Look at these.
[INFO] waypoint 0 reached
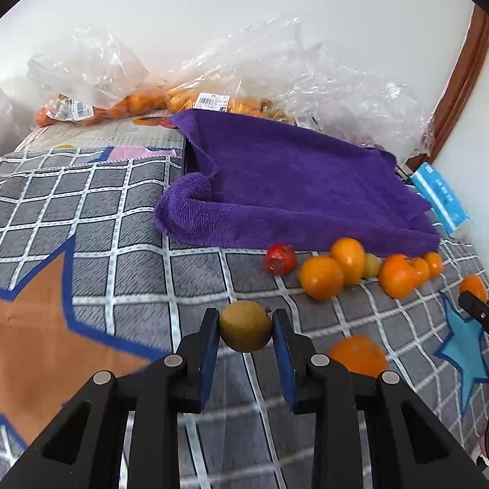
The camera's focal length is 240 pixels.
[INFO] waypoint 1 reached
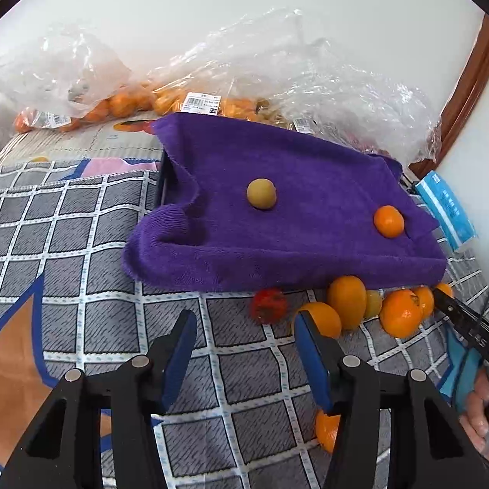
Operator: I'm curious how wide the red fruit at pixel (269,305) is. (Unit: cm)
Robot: The red fruit at pixel (269,305) is approximately 2.6 centimeters in width.
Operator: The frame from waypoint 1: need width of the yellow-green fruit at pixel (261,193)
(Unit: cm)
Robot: Measured across, the yellow-green fruit at pixel (261,193) comes to 2.7 centimeters.
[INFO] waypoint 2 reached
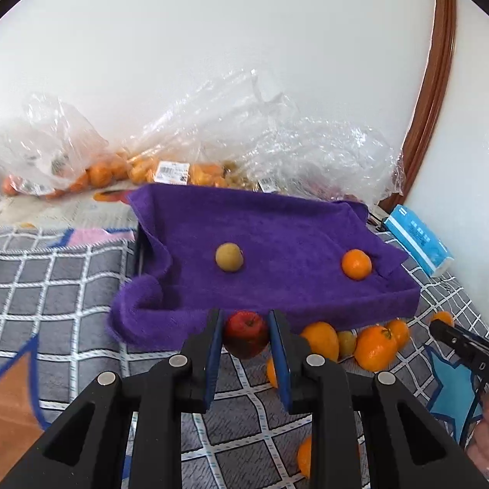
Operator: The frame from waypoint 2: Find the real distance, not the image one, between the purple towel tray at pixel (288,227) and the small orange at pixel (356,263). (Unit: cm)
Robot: The small orange at pixel (356,263) lies at a distance from the purple towel tray at pixel (288,227) of about 11.5 centimeters.
